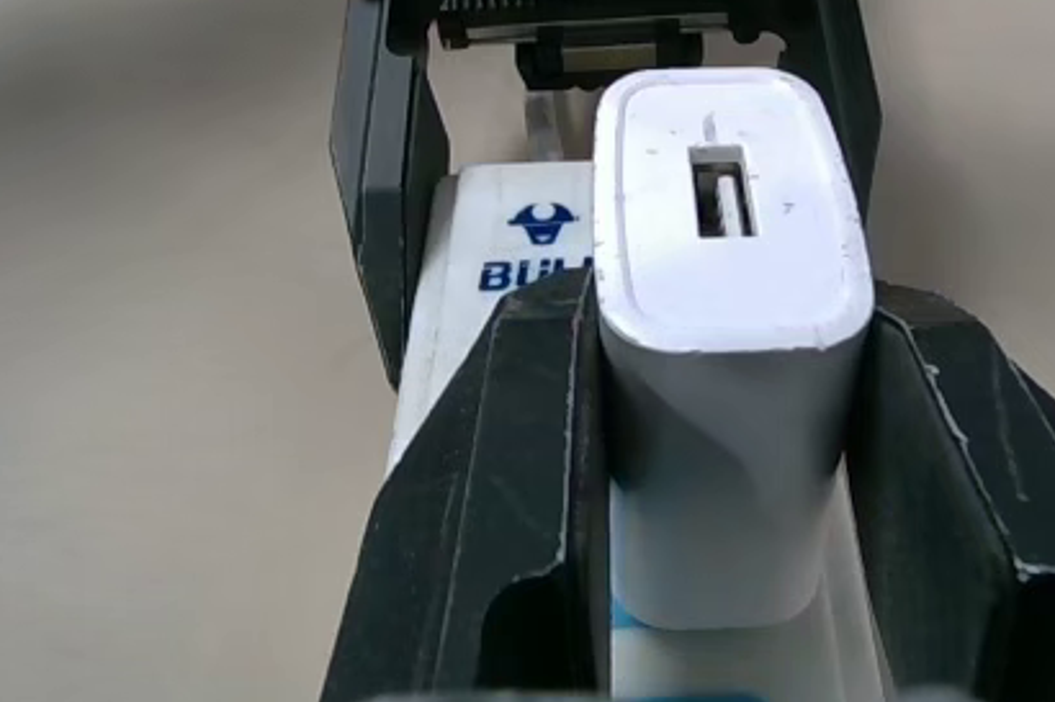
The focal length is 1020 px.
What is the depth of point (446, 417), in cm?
7.1
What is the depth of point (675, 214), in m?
0.090
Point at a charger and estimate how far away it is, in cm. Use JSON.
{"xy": [734, 286], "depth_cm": 8.3}
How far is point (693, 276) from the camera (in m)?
0.084
